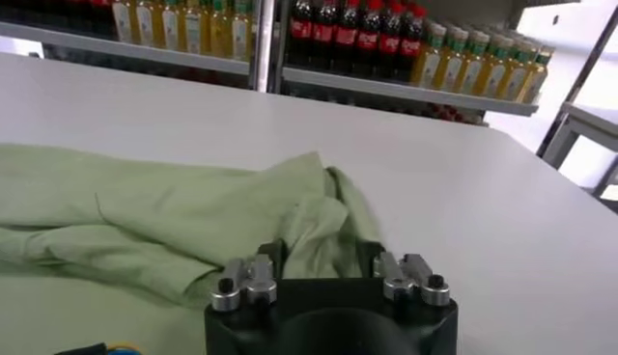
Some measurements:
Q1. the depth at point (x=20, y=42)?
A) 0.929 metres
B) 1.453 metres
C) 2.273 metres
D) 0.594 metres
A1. B

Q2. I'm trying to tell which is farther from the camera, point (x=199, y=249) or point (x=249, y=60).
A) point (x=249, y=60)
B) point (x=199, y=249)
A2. A

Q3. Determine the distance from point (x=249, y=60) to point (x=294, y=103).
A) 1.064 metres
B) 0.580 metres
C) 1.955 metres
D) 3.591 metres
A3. B

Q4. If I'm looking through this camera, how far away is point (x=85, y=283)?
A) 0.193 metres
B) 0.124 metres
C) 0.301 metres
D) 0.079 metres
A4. A

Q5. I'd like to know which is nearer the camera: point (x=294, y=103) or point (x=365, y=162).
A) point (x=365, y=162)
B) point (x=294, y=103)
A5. A

